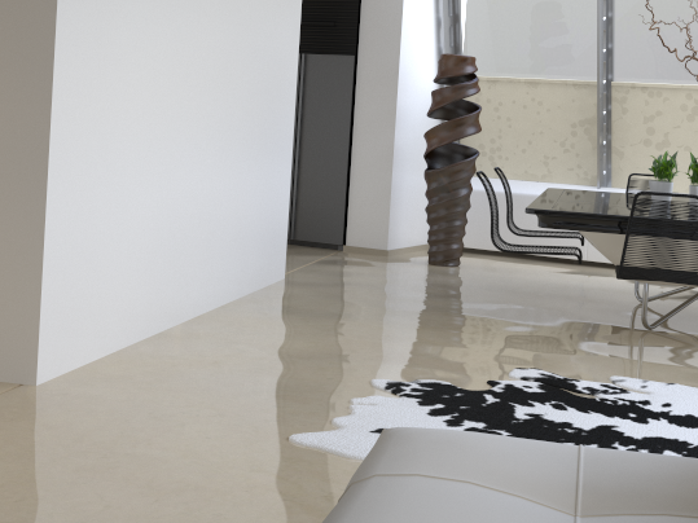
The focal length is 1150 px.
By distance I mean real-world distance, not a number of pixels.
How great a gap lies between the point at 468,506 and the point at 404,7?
28.1ft

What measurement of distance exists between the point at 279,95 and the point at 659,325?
117 inches

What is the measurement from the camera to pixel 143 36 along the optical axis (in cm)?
550

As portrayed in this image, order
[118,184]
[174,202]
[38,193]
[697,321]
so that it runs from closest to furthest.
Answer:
[38,193], [118,184], [174,202], [697,321]

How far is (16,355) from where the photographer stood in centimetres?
480

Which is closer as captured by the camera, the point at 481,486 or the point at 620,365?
the point at 481,486

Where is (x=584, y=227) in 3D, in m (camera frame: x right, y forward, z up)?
(1.30, 6.30, 0.19)

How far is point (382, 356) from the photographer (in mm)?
5833

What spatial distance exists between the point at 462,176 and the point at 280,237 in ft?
7.01

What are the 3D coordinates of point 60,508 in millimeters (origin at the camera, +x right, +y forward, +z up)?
(-825, 3374, -701)

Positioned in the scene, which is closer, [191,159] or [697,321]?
[191,159]

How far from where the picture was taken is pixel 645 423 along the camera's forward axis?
4721mm

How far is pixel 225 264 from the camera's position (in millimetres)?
7108

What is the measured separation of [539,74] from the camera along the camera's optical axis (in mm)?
10905

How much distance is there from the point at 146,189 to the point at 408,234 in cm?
529

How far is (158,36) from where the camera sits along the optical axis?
5692 millimetres

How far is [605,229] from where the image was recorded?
6280 millimetres

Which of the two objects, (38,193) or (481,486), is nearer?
(481,486)

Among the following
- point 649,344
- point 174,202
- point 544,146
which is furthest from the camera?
point 544,146

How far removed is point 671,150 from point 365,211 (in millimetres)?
2891

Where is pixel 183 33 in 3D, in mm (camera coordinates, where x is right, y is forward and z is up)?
(-877, 6017, 1208)

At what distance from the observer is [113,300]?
548cm

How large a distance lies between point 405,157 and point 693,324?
375cm
